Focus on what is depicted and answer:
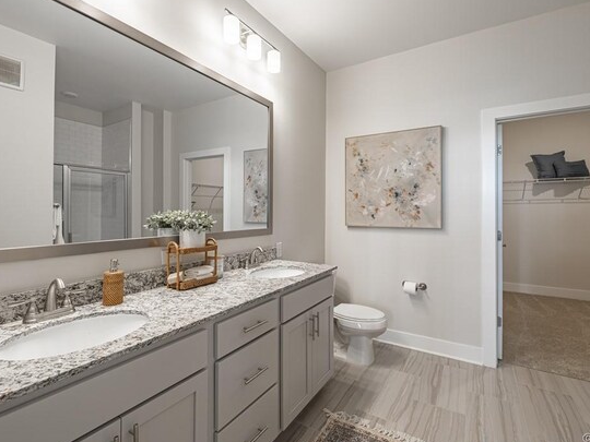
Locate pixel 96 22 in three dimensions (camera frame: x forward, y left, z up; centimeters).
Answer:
(129, 84, 84)

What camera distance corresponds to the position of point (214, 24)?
6.03 feet

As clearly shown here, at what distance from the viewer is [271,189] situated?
2.30m

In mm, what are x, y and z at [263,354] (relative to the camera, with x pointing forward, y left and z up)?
(1402, 142, -615)

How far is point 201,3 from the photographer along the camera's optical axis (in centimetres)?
175

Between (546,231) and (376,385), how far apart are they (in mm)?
3512

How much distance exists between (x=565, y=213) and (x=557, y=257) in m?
0.59

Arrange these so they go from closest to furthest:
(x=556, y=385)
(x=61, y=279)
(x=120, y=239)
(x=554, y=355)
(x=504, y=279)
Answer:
(x=61, y=279), (x=120, y=239), (x=556, y=385), (x=554, y=355), (x=504, y=279)

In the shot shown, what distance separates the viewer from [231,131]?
6.53ft

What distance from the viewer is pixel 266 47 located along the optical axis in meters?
2.25

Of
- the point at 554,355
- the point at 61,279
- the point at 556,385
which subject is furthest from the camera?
the point at 554,355

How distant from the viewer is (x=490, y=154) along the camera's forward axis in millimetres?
2333

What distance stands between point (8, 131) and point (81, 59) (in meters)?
0.43

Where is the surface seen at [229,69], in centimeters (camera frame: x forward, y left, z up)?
(196, 42, 99)

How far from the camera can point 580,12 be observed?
2054mm

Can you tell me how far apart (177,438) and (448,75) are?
2989 mm

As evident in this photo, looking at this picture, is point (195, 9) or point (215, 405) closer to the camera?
point (215, 405)

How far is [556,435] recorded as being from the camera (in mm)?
1624

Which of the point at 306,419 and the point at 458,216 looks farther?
the point at 458,216

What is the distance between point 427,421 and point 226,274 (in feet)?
4.81

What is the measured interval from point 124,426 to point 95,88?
1280 millimetres

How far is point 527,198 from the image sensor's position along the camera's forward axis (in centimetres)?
409

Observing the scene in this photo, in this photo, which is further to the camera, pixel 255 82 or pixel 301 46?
pixel 301 46
